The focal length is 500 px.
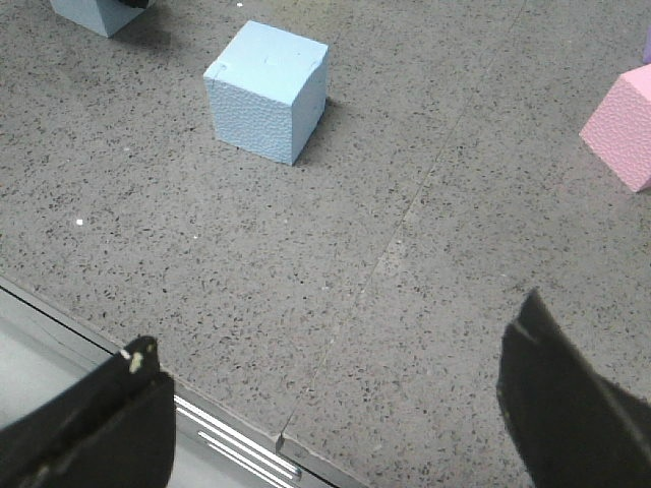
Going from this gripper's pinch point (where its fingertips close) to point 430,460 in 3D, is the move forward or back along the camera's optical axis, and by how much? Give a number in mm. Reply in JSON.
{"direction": "forward", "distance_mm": 141}

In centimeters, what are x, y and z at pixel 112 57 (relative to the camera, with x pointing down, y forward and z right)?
(-13.8, 39.9, -16.6)

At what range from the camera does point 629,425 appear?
2.89 inches

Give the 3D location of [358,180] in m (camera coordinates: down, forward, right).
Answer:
(-0.036, 0.349, 0.025)

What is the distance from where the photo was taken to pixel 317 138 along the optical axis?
0.367m

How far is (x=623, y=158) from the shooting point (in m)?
0.354

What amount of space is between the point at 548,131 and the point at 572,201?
0.212 feet

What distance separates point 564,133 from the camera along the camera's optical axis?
0.383m

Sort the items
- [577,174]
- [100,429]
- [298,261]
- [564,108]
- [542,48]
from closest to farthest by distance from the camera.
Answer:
[100,429], [298,261], [577,174], [564,108], [542,48]

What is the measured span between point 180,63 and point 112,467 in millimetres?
365

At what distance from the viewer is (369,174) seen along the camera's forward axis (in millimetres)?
352

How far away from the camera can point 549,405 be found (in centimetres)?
9.2

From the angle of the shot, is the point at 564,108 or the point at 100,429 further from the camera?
the point at 564,108

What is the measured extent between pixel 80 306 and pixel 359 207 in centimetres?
18.0

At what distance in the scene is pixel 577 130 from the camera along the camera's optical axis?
385 millimetres

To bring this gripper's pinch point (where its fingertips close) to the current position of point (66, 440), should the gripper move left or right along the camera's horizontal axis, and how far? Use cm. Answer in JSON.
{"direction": "left", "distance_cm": 4.1}

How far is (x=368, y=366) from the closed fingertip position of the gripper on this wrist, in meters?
0.171

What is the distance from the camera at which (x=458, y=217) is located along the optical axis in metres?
0.337

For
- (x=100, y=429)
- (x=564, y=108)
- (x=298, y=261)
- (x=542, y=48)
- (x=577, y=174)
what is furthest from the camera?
(x=542, y=48)

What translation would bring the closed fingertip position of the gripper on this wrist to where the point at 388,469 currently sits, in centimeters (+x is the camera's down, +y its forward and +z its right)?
(8.7, 13.8, 3.0)

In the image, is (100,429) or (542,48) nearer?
(100,429)

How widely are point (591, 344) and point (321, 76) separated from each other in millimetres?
236

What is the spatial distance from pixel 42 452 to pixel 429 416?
0.230 metres

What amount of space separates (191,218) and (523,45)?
319 millimetres

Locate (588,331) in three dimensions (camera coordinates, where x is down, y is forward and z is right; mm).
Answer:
(59, 299, 157)

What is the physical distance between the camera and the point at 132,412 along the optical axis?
0.097 metres

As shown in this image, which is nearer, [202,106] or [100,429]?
[100,429]
